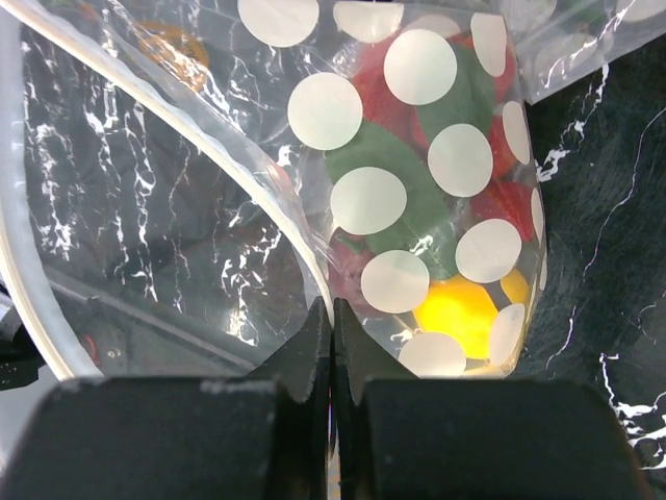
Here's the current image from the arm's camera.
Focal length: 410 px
Under 5 inches from the camera, point (572, 186)?
No
Give me the range from the camera to point (188, 176). No need to be exact. Reply in plain English.
Estimated at 15 inches.
How far does point (350, 164) lie from the point of view of this shot? No need to be exact. Reply in plain English.
Somewhere near 6 inches.
Point (604, 341) or point (261, 335): which one is nearer the camera? Reply in plain English.
Point (604, 341) is the nearer one.
depth check: point (88, 156) beyond point (646, 358)?
Yes
what's the real distance point (88, 156) to point (261, 335)
No need to be exact. Reply in plain English.
~10 inches
How far is it from point (350, 164) over to point (604, 341)? No need to be exact. Reply in plain English.
Around 9 inches.
